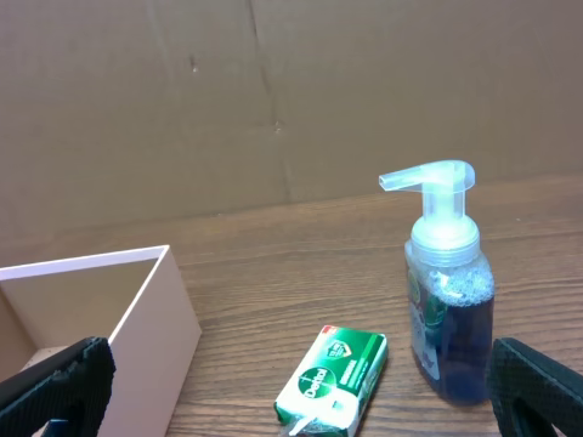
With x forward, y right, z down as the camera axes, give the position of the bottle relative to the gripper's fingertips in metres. (0.139, 0.092, -0.006)
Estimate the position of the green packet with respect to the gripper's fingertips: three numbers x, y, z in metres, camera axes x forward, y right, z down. (0.173, 0.018, 0.094)
